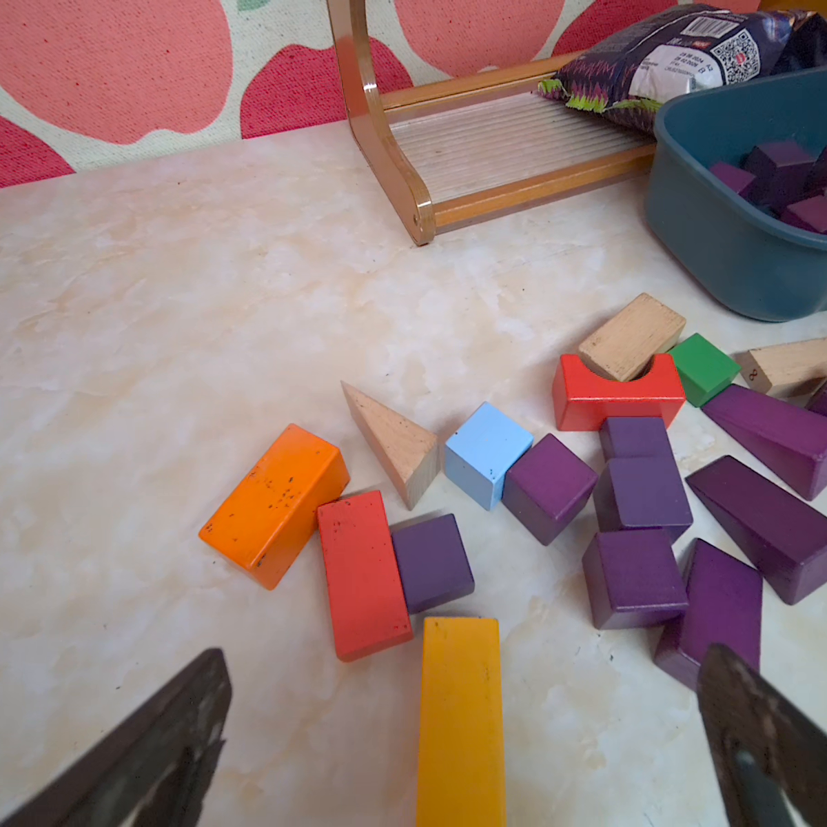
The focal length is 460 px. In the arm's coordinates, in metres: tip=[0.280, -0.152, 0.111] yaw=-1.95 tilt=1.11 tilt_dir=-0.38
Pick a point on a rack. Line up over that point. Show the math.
Rack: at (376, 143)
Spot straight below the gripper: (460, 711)
Gap right in the image ≈ -0.060 m
Gap up in the image ≈ 0.336 m
Image right, in the arm's axes = (cos(yaw), sin(yaw)) = (cos(-1.95), sin(-1.95)) = (-0.370, -0.929)
Image up, in the arm's axes = (-sin(yaw), cos(yaw)) = (0.929, -0.370)
Move = gap right × image right + gap up × image up = -0.060 × (-0.370, -0.929) + 0.336 × (0.929, -0.370) = (0.334, -0.069) m
New position = tip + move = (0.280, -0.152) + (0.334, -0.069) = (0.614, -0.221) m
Distance to move = √(0.334² + (-0.069)²) = 0.341 m
Lined up already (within 0.02 m)? 0.341 ≥ 0.02, so no
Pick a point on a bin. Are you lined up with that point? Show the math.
Bin: at (772, 271)
Spot straight below the gripper: (460, 711)
Gap right in the image ≈ 0.174 m
Gap up in the image ≈ 0.190 m
Image right, in the arm's axes = (cos(yaw), sin(yaw)) = (cos(-1.95), sin(-1.95)) = (-0.370, -0.929)
Image up, in the arm's axes = (-sin(yaw), cos(yaw)) = (0.929, -0.370)
Move = gap right × image right + gap up × image up = 0.174 × (-0.370, -0.929) + 0.190 × (0.929, -0.370) = (0.112, -0.232) m
New position = tip + move = (0.280, -0.152) + (0.112, -0.232) = (0.392, -0.384) m
Distance to move = √(0.112² + (-0.232)²) = 0.258 m
Lined up (within 0.02 m)? 0.258 ≥ 0.02, so no
